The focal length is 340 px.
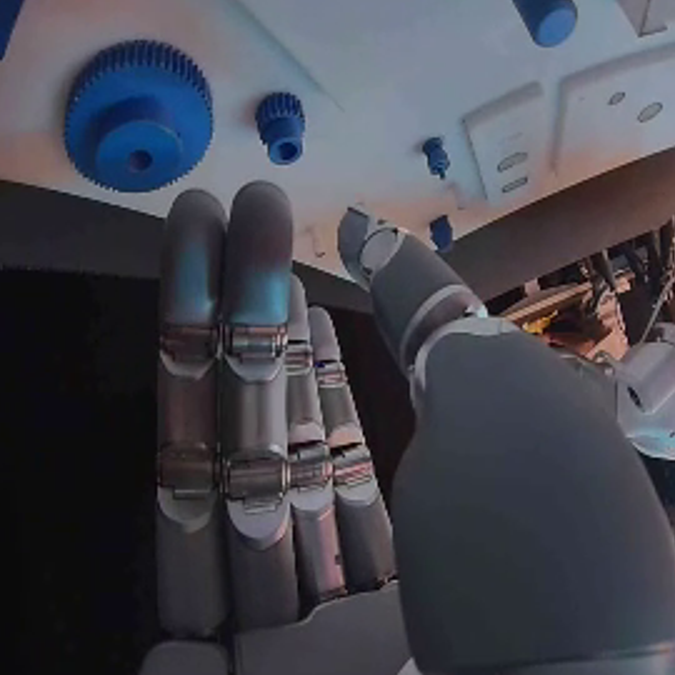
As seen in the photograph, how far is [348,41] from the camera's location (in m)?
0.12

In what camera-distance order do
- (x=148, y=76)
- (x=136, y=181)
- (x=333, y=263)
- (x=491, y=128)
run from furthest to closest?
(x=333, y=263)
(x=491, y=128)
(x=136, y=181)
(x=148, y=76)

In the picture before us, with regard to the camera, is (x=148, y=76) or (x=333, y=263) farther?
(x=333, y=263)

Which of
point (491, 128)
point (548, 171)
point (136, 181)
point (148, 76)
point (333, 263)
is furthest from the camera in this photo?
point (333, 263)

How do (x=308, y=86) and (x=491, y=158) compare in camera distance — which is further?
(x=491, y=158)

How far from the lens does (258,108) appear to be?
0.15 metres

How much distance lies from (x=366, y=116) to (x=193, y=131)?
8.7 centimetres

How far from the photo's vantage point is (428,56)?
13.5 centimetres

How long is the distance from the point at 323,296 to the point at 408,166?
210 mm

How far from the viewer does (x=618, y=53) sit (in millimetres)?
131

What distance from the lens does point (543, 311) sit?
139.8 cm

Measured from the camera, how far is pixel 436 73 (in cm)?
14.7

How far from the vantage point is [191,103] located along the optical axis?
0.12 metres

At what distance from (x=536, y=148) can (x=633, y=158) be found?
5.78 inches

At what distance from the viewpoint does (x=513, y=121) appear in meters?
0.18

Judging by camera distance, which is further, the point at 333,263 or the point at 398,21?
the point at 333,263

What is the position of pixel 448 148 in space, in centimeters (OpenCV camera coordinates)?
(7.0, -10.3, 20.7)

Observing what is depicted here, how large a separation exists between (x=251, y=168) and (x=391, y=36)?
0.306ft

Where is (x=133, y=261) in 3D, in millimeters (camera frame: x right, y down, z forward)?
(-148, -46, 225)

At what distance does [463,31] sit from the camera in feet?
0.40

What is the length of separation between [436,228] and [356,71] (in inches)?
6.94

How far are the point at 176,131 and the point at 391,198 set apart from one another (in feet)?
0.55

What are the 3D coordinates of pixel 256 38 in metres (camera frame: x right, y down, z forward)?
(-0.035, -0.092, 0.114)
